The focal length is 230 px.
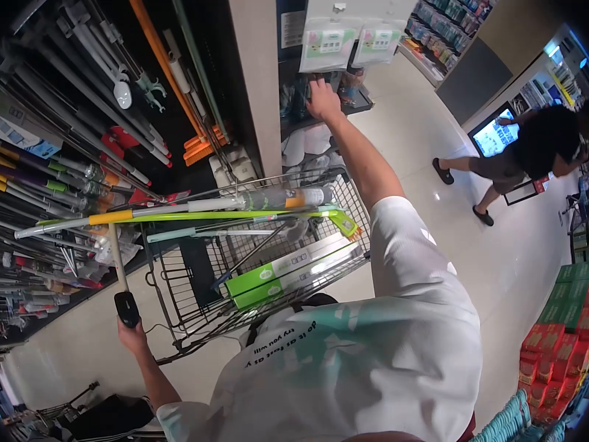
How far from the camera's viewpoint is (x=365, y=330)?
265mm

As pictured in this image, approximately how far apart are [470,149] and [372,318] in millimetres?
2492

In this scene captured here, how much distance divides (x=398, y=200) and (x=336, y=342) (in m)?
0.23

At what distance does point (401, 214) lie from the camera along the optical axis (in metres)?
0.30

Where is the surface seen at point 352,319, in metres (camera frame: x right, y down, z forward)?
(0.083, 0.140, 0.295)

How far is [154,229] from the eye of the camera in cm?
64.7

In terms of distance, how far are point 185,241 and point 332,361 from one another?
712 millimetres

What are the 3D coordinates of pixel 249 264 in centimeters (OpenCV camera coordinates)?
(-21.4, 20.8, 105.1)

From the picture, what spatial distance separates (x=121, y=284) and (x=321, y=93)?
0.78 meters

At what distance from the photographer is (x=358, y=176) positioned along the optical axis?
0.39m

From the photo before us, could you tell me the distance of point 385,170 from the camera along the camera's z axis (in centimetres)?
35.7

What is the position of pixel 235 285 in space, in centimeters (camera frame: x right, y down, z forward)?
(-22.5, 24.8, 82.5)

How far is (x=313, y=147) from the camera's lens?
0.99 m

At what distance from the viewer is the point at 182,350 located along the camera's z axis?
1.782 ft

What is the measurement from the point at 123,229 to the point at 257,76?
3.329 feet

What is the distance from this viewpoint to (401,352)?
0.19 meters

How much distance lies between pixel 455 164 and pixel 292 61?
172.1 cm

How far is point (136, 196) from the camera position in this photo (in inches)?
37.18
